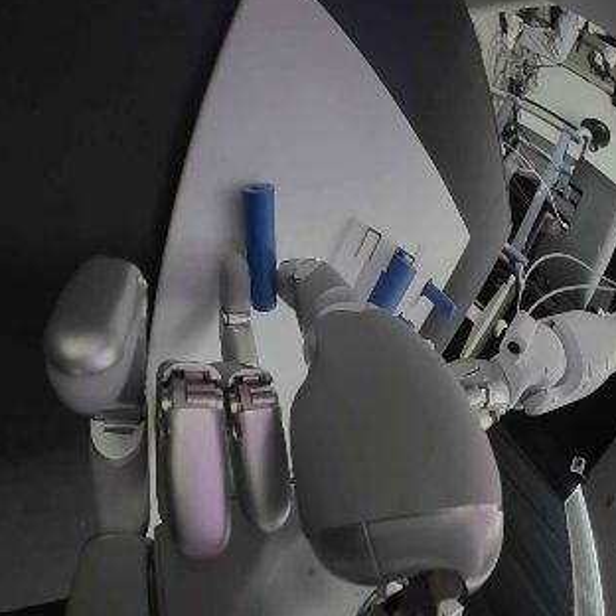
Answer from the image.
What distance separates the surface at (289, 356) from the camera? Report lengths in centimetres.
about 20.4 centimetres
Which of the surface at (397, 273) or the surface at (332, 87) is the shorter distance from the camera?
the surface at (332, 87)
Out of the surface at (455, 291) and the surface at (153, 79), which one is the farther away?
the surface at (455, 291)
